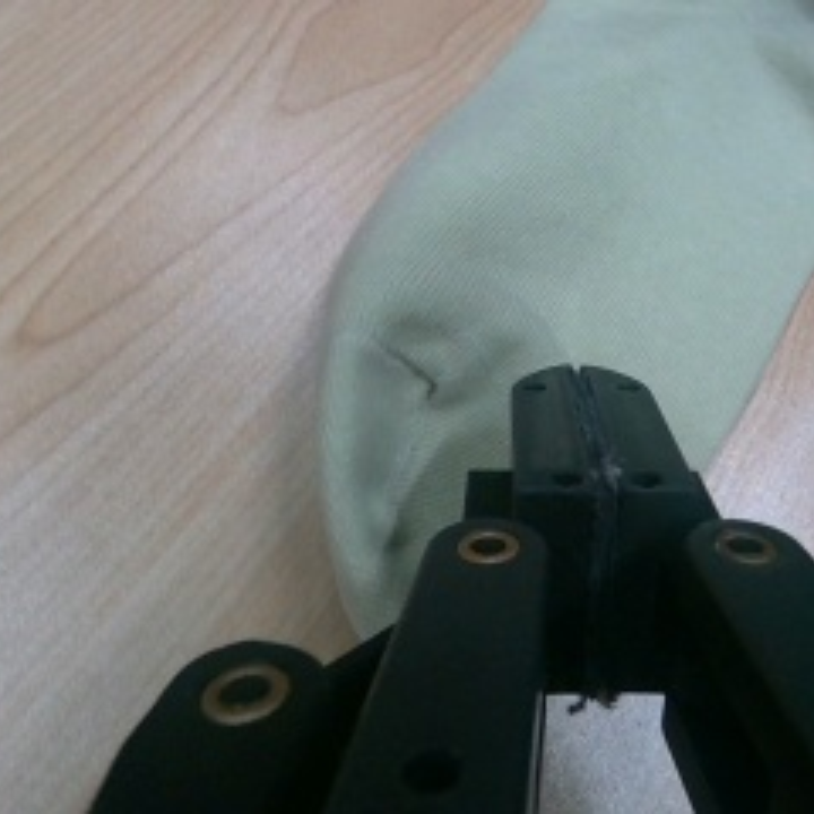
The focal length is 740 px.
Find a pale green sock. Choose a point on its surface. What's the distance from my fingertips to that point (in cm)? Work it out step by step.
Where the fingertips would meet: pixel (568, 456), depth ~ 11.4 cm
Pale green sock: pixel (598, 228), depth ~ 12.9 cm
Forward = object depth - fingertip depth = 12.9 - 11.4 = 1.5 cm
Right of the fingertips ~ 0.7 cm
Down from the fingertips ~ -3.9 cm
Distance = sqrt(forward**2 + right**2 + down**2) = sqrt(1.5**2 + 0.7**2 + (-3.9)**2) = 4.2 cm
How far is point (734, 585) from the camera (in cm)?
6.1
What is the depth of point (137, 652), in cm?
9.2
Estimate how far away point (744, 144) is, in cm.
14.4
